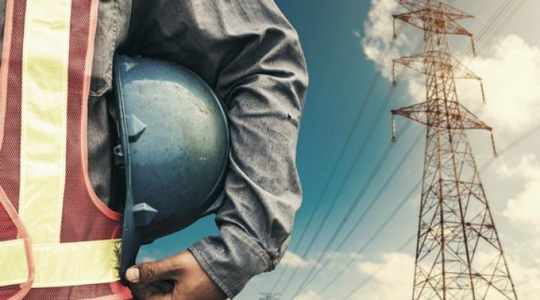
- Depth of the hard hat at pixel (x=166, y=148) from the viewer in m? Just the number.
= 0.931
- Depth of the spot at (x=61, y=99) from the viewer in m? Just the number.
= 0.852
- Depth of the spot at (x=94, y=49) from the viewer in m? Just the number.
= 0.894
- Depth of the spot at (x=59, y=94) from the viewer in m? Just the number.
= 0.852
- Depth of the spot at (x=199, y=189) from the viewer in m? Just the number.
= 0.976
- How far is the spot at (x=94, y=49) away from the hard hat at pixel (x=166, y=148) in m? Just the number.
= 0.144
